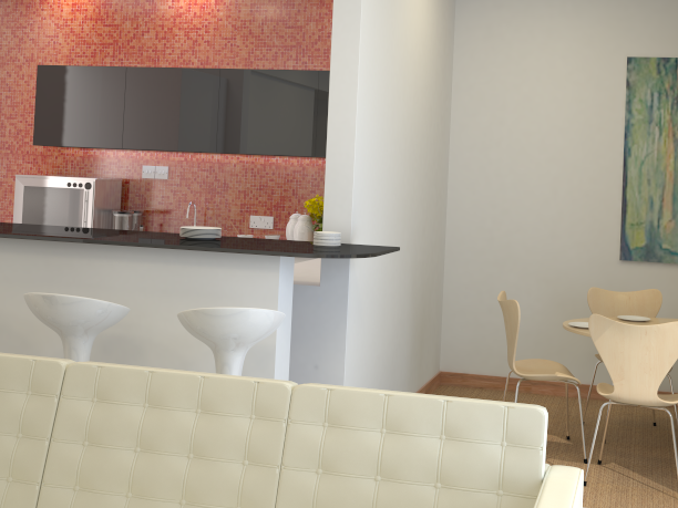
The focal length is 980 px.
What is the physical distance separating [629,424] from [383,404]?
4.02m

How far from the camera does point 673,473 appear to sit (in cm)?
549

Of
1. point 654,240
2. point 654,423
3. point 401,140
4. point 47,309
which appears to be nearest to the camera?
point 47,309

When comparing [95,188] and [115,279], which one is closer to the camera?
[115,279]

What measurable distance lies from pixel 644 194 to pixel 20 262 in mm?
4317

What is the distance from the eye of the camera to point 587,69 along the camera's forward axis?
7105 millimetres

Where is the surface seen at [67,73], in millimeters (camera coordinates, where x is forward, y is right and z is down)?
(8028, -2200, -1469)

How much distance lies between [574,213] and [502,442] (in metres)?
4.57

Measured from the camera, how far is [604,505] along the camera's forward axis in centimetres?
493

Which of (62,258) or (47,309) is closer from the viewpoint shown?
(47,309)

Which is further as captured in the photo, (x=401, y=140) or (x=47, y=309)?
(x=401, y=140)

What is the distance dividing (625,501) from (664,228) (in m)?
2.63

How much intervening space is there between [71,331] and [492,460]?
224 cm

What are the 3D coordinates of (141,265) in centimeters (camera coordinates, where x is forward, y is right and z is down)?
(483, -94, 5)

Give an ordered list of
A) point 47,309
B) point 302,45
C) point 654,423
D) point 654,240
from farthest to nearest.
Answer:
point 302,45 → point 654,240 → point 654,423 → point 47,309

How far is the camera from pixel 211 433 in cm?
315

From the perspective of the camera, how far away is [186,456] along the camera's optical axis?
3169 millimetres

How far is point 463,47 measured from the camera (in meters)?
7.38

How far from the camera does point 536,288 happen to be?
734 cm

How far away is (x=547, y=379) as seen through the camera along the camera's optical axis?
5647 millimetres

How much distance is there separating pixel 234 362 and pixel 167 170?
419 centimetres

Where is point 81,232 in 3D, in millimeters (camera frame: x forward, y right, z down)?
(5188, -1321, -117)

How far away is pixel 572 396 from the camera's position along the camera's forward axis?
730cm
